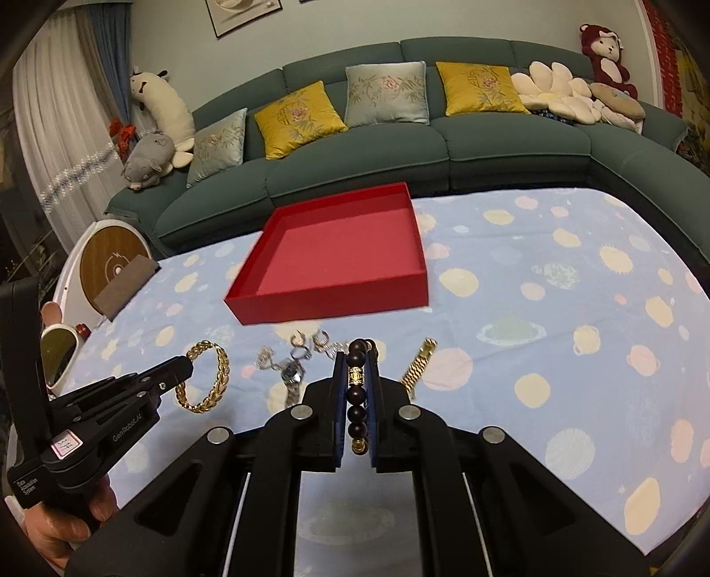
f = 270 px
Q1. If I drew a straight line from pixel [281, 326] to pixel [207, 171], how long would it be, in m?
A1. Roughly 1.372 meters.

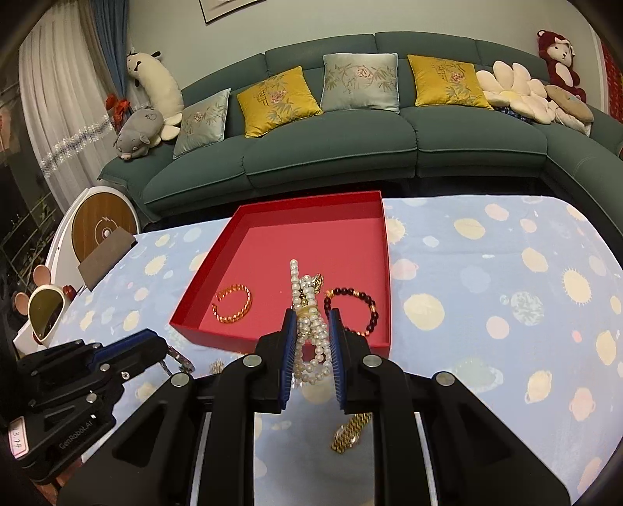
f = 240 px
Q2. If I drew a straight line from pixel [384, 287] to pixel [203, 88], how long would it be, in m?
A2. Roughly 1.786 meters.

